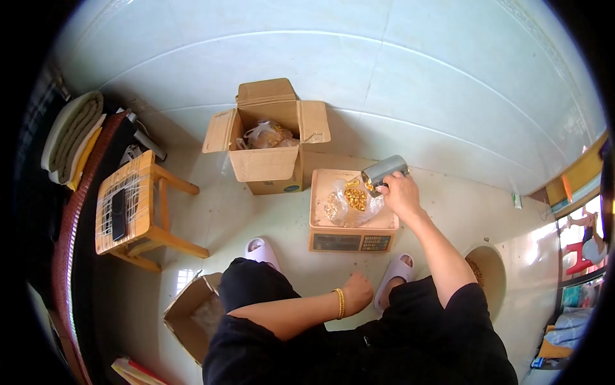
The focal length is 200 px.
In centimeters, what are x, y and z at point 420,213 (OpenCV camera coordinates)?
(21.4, 3.2, 35.5)

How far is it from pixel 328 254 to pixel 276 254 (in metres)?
0.206

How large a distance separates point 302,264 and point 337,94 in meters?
0.625

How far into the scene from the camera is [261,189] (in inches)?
30.98

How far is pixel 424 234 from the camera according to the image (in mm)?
331

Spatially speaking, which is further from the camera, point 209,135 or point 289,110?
point 289,110

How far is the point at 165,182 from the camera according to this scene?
23.33 inches

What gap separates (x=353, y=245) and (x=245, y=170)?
1.544 ft

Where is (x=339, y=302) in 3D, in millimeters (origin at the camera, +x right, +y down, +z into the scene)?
(46, 185, 313)

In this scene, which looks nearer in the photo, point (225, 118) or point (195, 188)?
point (225, 118)

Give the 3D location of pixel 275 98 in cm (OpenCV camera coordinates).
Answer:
(-13.2, -34.1, 61.0)

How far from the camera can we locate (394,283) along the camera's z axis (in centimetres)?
66.4

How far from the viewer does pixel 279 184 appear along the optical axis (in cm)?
76.8

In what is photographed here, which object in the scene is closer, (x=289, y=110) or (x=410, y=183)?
(x=410, y=183)

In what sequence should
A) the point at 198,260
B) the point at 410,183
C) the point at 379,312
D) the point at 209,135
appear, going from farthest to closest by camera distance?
the point at 198,260 > the point at 379,312 > the point at 209,135 > the point at 410,183

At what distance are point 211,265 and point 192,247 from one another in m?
0.129

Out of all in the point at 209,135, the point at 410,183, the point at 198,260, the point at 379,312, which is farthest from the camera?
the point at 198,260

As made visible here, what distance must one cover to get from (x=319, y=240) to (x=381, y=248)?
253mm

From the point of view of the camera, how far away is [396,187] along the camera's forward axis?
0.397 meters

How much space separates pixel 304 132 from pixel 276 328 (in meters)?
0.506

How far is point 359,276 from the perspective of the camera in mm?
413

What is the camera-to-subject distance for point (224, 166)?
882 mm

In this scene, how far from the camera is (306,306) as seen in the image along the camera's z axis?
0.931 ft
